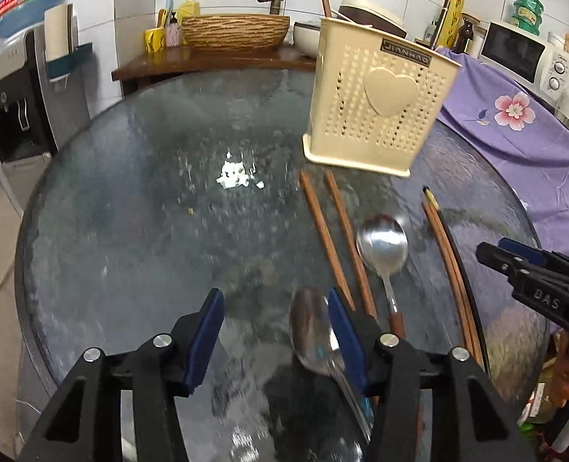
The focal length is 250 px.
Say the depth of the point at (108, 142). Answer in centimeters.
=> roughly 27.0cm
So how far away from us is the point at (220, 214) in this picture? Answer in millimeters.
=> roughly 208mm
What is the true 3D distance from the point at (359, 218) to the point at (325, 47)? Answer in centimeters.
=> roughly 16.4cm
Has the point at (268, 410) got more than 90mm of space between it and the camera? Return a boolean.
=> true
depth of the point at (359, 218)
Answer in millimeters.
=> roughly 227mm
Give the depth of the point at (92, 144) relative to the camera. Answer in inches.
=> roughly 10.4in
